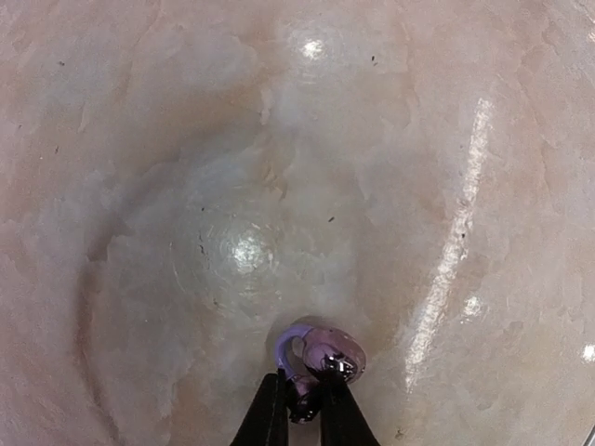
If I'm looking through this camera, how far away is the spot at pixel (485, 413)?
9.5 centimetres
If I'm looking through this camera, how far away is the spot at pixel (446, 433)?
9.6 centimetres
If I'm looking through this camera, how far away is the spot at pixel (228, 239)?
10.5 centimetres
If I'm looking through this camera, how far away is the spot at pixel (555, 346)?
9.4 centimetres
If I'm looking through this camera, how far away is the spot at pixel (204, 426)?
10.3 centimetres
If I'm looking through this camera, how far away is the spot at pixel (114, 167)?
11.0 centimetres
